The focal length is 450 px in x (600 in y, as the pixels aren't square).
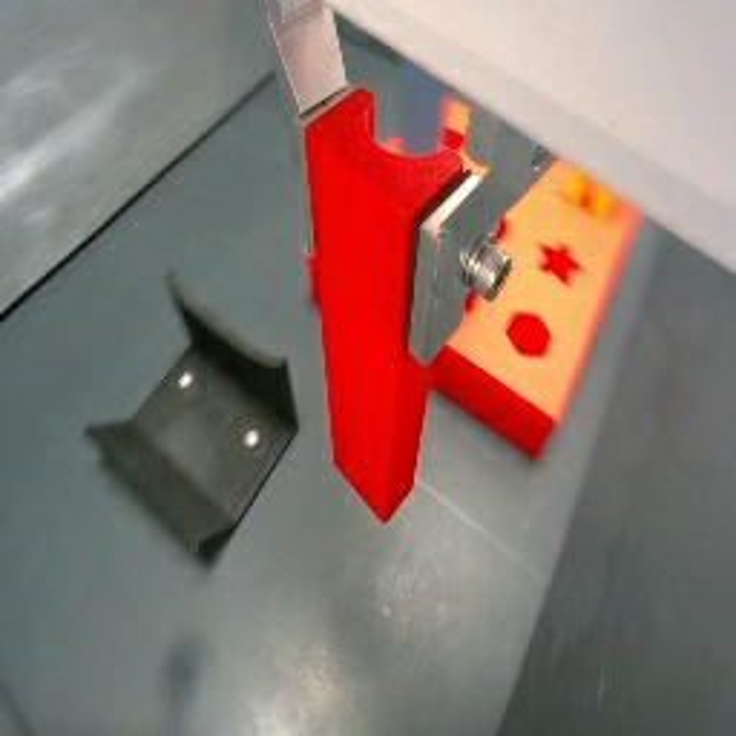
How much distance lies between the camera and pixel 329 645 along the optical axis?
30.2 centimetres

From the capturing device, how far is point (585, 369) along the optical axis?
0.396m

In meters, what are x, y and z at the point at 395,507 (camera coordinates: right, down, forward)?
(0.018, 0.053, 0.228)

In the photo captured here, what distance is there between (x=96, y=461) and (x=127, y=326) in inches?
4.15

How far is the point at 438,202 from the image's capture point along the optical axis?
11.2 centimetres

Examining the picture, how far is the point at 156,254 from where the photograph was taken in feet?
1.514

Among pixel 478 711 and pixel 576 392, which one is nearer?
pixel 478 711

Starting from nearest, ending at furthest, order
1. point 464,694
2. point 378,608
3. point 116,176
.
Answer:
point 464,694 → point 378,608 → point 116,176

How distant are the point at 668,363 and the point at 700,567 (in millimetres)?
146

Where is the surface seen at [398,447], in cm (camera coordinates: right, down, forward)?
(1.6, 2.5, 18.6)

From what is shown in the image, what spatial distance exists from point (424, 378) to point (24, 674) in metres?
0.316

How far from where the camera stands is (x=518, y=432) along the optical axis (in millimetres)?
352

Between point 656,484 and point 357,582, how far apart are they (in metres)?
0.210

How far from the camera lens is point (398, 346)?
0.143 m

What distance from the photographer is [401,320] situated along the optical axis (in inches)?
5.30

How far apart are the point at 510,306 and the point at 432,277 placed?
270 mm

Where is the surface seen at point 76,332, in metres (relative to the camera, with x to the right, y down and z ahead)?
(-0.267, -0.025, 0.419)

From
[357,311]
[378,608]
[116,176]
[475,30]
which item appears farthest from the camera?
[116,176]

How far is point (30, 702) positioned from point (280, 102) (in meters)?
0.522

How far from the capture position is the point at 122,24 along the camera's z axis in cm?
49.4

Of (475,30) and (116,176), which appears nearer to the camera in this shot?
(475,30)

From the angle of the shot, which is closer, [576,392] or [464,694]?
[464,694]

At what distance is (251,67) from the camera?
580 millimetres
